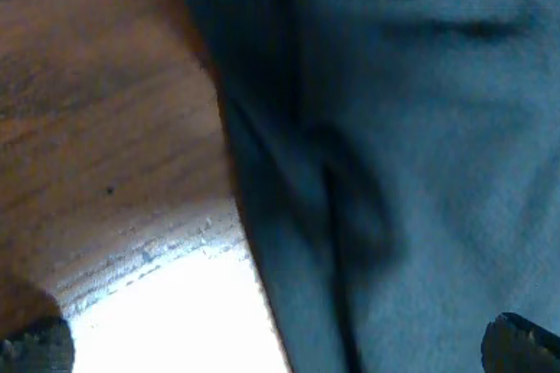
**Tell me how much farther the gripper must advance to line up with the black garment at (x=482, y=174). In m, please.**
0.059 m

**How far should you strafe to line up with the black garment at (x=482, y=174)? In m, please.**
0.063 m to the right

